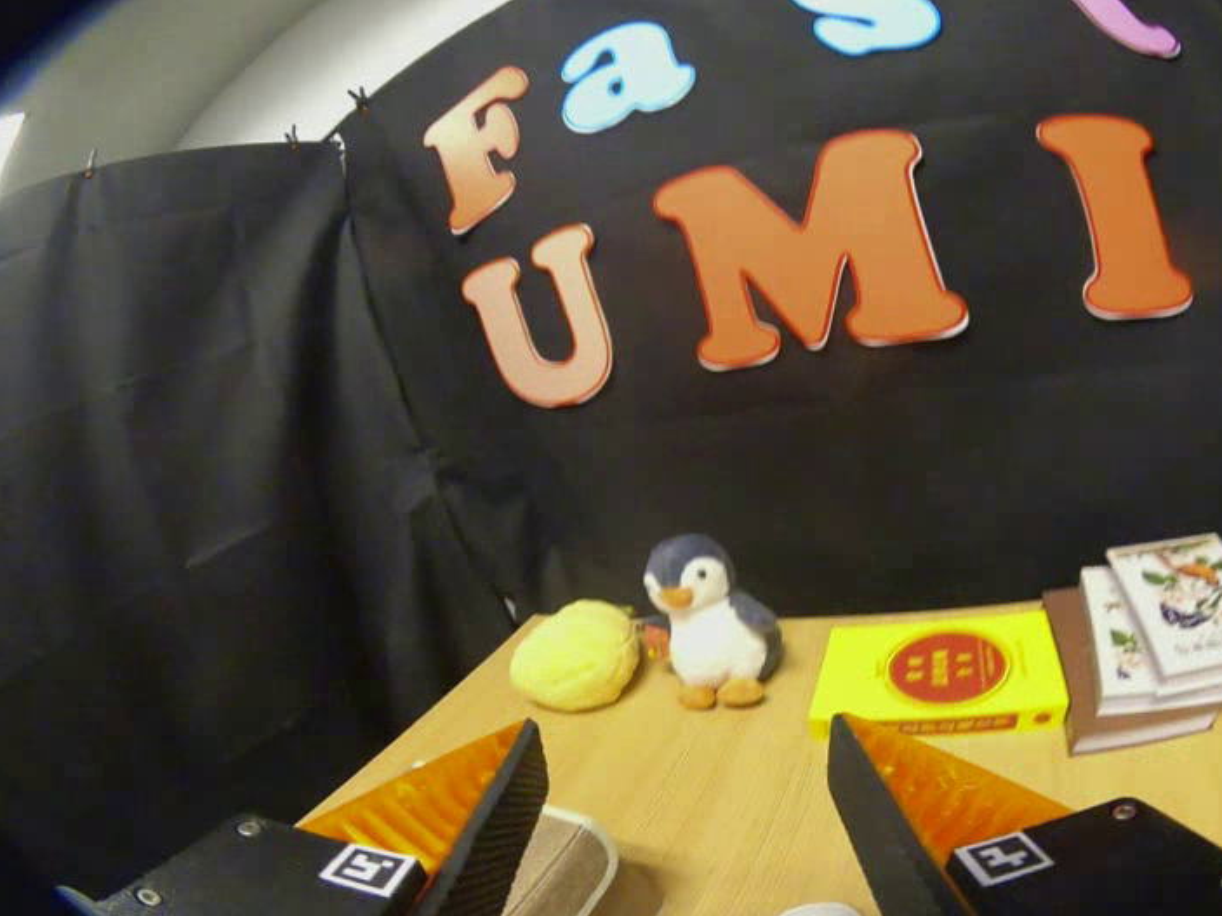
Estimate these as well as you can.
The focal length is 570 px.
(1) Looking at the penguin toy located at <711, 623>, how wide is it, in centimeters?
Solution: 11.4
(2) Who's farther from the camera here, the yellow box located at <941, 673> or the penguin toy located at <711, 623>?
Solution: penguin toy
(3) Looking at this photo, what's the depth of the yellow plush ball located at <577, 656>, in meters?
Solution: 0.643
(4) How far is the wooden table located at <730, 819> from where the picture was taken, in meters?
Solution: 0.443
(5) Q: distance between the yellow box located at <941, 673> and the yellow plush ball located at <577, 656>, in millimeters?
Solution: 408
